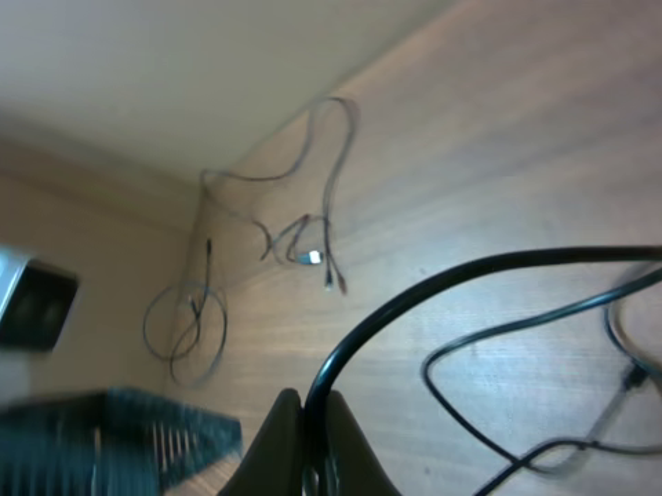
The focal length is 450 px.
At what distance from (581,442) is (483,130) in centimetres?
26.4

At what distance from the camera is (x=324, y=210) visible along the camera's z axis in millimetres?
586

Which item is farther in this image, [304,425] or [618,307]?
[618,307]

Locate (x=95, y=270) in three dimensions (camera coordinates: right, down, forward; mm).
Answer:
(-462, 45, 856)

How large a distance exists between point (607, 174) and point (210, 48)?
0.51 metres

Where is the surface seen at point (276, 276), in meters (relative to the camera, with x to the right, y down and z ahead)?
(-0.079, 0.041, 0.639)

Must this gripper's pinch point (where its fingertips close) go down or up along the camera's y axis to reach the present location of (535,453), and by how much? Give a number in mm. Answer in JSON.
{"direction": "down", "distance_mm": 103}

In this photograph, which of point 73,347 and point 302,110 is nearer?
point 302,110

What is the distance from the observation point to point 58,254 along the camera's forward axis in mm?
825

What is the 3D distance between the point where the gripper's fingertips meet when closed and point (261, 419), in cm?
52.1

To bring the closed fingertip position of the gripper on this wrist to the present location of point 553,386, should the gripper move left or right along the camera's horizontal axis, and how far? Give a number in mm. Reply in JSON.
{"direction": "right", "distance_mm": 153}

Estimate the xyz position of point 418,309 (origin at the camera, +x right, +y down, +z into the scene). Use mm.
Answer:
(80, 56, 415)

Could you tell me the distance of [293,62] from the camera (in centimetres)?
61.3

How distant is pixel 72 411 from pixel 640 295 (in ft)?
1.07

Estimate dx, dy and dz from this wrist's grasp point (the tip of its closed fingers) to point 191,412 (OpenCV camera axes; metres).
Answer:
(-0.068, 0.050, 0.132)

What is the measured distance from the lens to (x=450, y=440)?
13.96 inches

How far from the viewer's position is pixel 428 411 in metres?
0.38

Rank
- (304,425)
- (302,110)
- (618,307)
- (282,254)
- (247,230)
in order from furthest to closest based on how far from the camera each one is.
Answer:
(247,230)
(302,110)
(282,254)
(618,307)
(304,425)

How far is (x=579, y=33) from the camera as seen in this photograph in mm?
360

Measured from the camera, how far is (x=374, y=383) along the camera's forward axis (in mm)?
435

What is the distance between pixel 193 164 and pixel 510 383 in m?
0.76

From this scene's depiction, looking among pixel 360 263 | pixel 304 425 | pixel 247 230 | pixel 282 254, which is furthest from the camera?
pixel 247 230

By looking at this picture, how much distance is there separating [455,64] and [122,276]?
73.5 cm

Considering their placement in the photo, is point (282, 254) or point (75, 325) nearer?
point (282, 254)

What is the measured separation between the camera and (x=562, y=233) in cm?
32.9

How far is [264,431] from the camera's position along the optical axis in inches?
2.83

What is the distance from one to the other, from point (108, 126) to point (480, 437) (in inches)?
31.00
